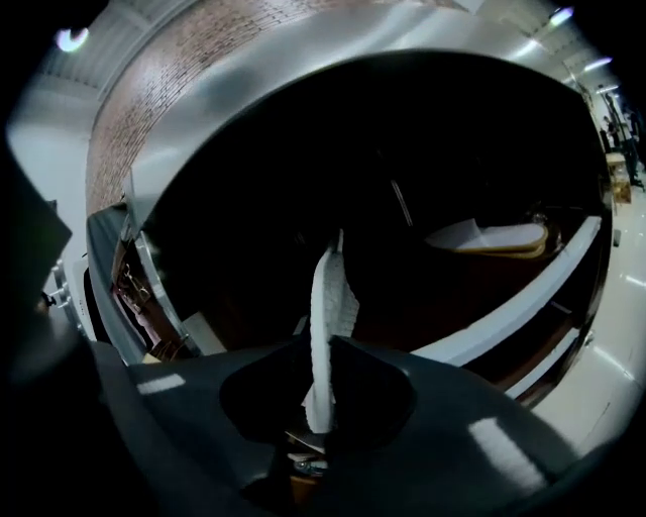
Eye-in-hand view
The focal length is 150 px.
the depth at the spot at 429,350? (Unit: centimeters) 12.3cm
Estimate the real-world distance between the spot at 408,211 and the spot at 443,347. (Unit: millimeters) 421mm
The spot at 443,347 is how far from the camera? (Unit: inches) 4.6in
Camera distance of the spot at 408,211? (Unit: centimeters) 43.4cm
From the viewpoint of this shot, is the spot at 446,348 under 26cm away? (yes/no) yes
